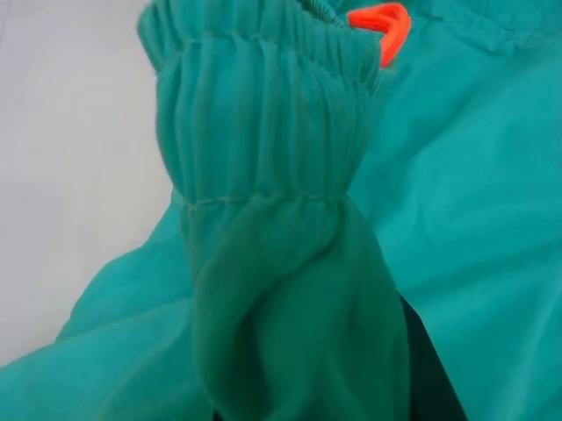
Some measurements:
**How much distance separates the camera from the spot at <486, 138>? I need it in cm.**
14.2 centimetres from the camera.

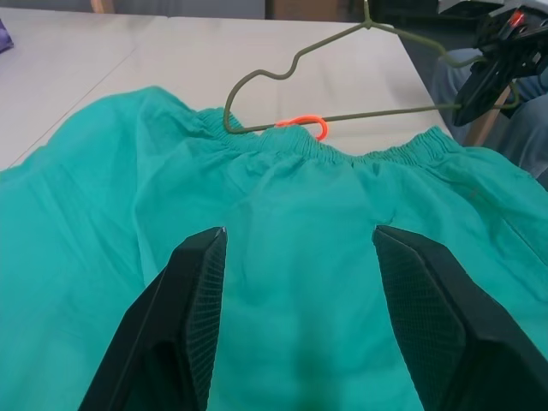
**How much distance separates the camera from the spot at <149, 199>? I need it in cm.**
20.1 centimetres from the camera.

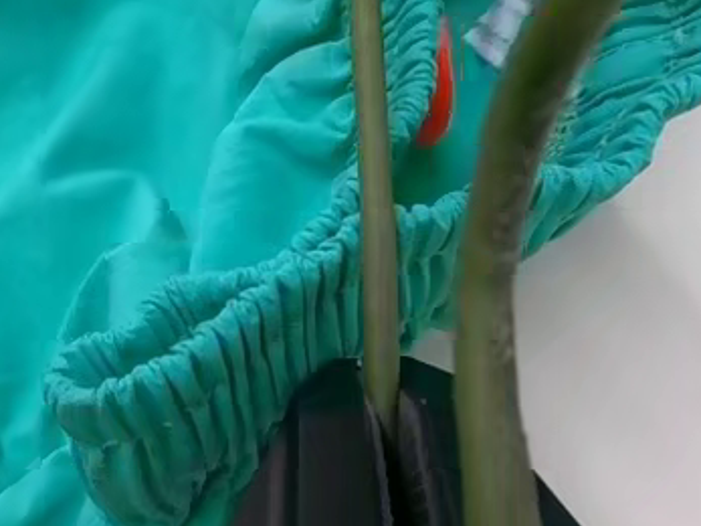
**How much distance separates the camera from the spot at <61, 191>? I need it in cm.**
14.0 centimetres from the camera.

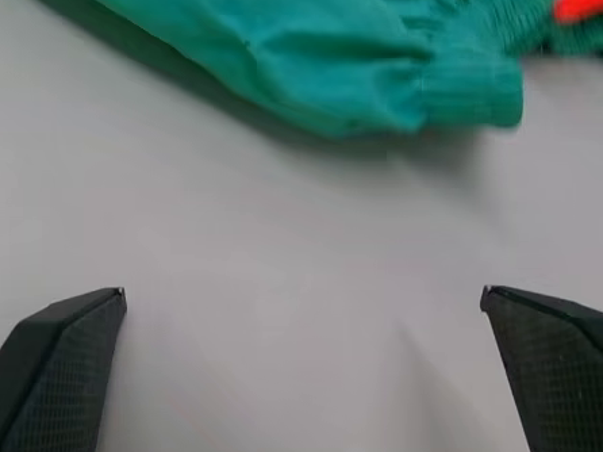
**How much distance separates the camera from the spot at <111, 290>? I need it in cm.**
9.2 centimetres from the camera.

